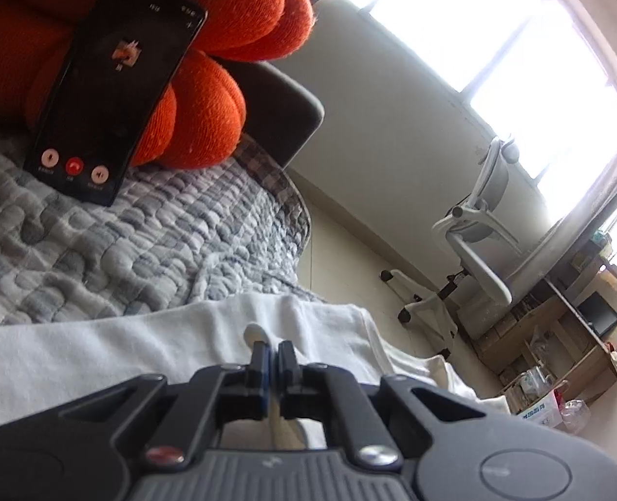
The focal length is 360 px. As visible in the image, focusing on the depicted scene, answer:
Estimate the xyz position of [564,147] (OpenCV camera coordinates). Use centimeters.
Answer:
(180.8, -72.8, 201.1)

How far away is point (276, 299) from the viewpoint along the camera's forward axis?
24.4 centimetres

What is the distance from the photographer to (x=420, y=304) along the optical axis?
174.8 cm

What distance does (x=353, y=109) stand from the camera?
1957 mm

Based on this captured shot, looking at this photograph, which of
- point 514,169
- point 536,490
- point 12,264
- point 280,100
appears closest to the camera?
point 536,490

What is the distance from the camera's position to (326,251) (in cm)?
170.8

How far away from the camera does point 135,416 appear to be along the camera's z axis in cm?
6.7

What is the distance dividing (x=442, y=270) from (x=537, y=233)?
2.546ft

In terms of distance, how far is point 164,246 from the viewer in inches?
9.79

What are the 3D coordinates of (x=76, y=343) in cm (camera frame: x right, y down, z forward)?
(-10.6, 4.3, 13.9)

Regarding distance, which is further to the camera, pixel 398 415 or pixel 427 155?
pixel 427 155

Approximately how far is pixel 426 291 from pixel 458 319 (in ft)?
2.37

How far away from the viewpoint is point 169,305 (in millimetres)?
195

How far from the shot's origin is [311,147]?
6.718 ft

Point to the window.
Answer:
(495, 34)

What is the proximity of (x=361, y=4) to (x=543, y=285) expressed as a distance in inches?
82.62

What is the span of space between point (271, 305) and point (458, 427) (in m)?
0.18

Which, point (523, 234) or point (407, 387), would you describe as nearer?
point (407, 387)
